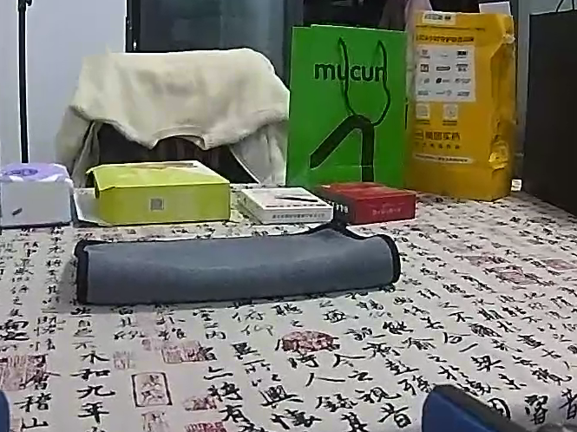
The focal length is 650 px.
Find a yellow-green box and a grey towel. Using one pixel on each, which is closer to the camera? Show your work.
Yellow-green box: at (158, 192), depth ≈ 81.9 cm
Grey towel: at (234, 268), depth ≈ 55.6 cm
Comparison: 55.6 < 81.9
Closer: grey towel
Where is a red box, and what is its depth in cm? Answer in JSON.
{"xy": [368, 201], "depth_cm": 83.4}
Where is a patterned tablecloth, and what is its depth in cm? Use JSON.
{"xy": [222, 417], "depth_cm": 36.8}
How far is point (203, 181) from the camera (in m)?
0.835
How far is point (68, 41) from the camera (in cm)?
219.3
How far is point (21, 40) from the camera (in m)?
1.976
